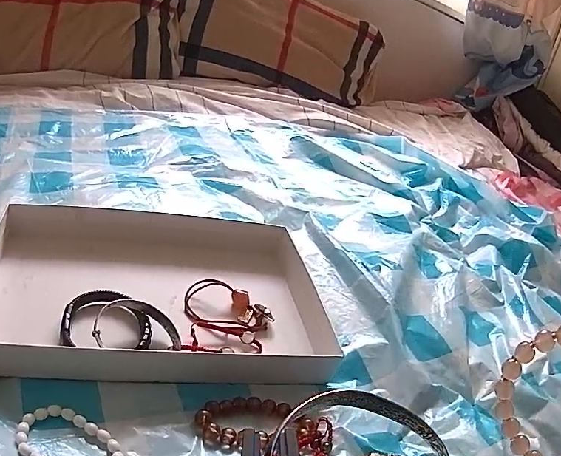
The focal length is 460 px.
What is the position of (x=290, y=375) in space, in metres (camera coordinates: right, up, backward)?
(0.008, -0.114, -0.341)

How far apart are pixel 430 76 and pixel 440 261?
107.5 centimetres

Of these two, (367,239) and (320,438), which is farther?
(367,239)

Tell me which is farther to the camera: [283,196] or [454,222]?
[454,222]

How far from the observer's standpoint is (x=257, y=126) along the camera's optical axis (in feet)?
2.93

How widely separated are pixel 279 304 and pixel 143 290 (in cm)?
12.9

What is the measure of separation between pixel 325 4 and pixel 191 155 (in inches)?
31.21

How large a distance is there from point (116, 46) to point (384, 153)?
617mm

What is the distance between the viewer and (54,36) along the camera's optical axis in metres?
0.84

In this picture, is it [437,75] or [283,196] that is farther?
[437,75]

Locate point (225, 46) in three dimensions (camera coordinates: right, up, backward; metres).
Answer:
(-0.128, 0.449, -1.052)

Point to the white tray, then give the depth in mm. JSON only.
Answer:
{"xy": [146, 359], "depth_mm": 292}

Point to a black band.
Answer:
[87, 310]

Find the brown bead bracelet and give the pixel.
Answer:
(242, 413)

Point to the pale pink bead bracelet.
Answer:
(523, 431)

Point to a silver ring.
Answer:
(164, 321)

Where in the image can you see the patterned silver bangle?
(405, 420)

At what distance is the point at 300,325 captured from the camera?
0.41m

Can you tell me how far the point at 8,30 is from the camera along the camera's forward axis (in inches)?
30.85

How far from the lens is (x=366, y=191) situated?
0.73m

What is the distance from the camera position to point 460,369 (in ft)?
1.32

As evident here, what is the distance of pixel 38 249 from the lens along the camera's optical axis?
39.2 cm

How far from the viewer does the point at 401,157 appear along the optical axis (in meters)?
0.91
